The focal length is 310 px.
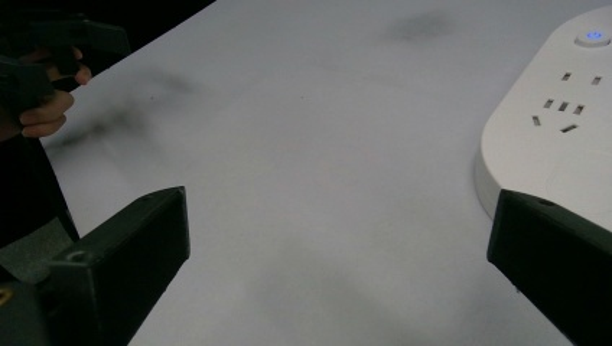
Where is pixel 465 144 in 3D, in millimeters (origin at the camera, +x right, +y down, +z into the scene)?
(101, -17, 196)

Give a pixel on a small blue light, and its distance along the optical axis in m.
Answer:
(593,35), 0.178 m

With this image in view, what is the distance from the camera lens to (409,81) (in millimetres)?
253

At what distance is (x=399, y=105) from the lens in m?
0.238

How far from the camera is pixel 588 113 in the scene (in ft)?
0.490

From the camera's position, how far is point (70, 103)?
1.045ft

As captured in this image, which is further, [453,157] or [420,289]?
[453,157]

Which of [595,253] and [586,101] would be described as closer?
[595,253]

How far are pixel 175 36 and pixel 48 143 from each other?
245 millimetres

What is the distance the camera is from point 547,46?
0.615 feet

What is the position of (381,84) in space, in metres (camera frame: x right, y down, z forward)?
(0.064, -0.074, 0.261)

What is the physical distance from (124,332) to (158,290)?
12mm

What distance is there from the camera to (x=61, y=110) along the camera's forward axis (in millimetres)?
312

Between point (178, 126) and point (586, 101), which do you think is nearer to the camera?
point (586, 101)

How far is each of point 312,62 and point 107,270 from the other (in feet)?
0.966

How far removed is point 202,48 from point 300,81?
210mm

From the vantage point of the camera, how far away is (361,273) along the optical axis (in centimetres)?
16.6

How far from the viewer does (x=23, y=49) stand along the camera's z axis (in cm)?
28.4
